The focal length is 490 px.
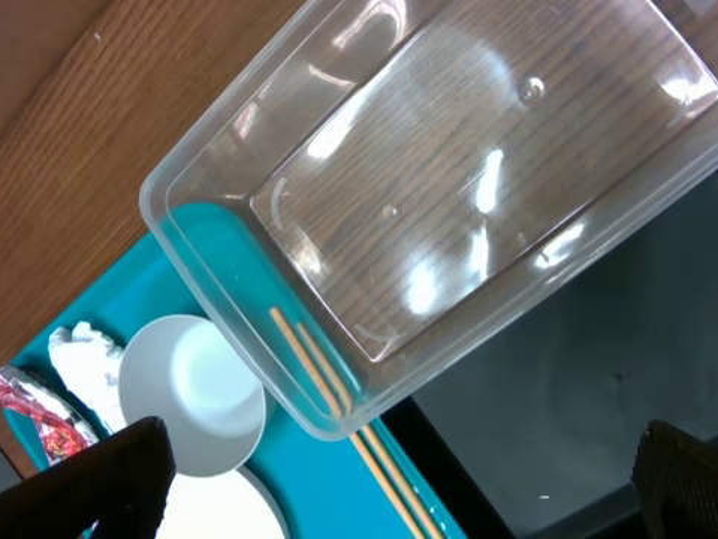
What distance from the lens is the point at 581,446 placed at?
315mm

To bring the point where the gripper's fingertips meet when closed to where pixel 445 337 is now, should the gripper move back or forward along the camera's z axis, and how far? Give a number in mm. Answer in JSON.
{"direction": "forward", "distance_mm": 216}

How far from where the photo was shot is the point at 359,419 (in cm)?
26.9

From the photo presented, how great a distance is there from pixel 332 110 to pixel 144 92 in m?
0.163

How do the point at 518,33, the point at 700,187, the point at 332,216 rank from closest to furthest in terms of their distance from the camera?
the point at 700,187, the point at 518,33, the point at 332,216

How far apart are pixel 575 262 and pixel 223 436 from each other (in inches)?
11.53

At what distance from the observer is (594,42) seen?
11.27 inches

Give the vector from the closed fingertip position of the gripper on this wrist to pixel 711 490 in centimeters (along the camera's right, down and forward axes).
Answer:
(4.5, -0.1, -2.7)

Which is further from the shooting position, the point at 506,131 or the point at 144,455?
the point at 506,131

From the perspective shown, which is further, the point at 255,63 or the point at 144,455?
the point at 255,63

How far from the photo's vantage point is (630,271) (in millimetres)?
294

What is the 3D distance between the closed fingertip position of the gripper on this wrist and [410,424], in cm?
26.4

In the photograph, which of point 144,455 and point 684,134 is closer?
point 144,455

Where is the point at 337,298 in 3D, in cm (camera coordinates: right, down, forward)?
(-1.5, 2.1, 36.0)

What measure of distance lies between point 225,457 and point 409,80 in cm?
30.1

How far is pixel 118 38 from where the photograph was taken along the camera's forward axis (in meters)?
0.398

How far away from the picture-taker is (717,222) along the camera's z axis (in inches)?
10.84

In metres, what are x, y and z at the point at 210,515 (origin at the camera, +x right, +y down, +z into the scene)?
(-0.122, 0.203, 0.411)

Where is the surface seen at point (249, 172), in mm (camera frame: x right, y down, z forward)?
(-76, -68, 347)

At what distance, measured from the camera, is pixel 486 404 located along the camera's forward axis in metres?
0.332

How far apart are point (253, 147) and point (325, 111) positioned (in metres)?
0.058

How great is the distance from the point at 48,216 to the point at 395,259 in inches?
12.25

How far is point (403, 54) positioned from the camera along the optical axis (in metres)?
0.325

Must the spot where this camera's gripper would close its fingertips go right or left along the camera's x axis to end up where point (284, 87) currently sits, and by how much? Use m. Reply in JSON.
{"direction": "left", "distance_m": 0.050}

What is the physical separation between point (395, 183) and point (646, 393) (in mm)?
216

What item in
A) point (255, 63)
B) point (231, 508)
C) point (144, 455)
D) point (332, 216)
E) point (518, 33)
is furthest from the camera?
point (231, 508)

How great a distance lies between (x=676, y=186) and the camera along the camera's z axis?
0.659 feet
